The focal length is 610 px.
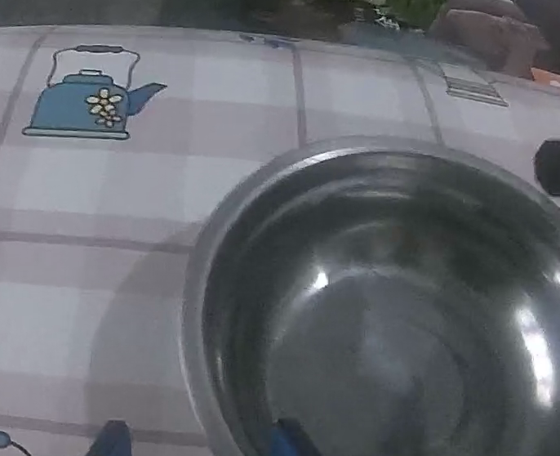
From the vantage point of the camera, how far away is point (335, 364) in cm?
19.7

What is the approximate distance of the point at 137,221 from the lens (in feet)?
0.818

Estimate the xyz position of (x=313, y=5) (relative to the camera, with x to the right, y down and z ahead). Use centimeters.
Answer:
(3.1, -18.2, 47.8)

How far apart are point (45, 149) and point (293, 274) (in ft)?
0.458

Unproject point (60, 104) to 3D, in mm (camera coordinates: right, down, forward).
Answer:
(-108, -64, 287)

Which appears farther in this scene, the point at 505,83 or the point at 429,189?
the point at 505,83

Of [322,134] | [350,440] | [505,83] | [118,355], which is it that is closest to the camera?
[350,440]

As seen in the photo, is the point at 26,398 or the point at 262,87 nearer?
the point at 26,398

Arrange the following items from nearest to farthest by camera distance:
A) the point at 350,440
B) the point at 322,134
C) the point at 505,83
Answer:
the point at 350,440 → the point at 322,134 → the point at 505,83

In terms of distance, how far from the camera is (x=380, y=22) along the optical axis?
0.478 m

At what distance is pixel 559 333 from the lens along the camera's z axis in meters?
0.198

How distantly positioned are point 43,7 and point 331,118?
3.549 ft

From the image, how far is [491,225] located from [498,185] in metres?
0.015

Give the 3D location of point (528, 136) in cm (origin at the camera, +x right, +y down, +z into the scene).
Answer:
(14.5, -5.5, 33.3)

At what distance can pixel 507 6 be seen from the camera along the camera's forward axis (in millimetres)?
551

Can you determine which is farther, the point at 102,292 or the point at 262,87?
the point at 262,87

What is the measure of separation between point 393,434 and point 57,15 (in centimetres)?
119.0

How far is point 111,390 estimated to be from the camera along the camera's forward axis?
0.664 ft

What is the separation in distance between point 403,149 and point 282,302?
0.220 ft

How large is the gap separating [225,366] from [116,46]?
221mm

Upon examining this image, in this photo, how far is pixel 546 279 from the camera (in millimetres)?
205

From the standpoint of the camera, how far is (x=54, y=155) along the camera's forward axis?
266 millimetres

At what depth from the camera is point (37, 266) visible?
22.9 centimetres
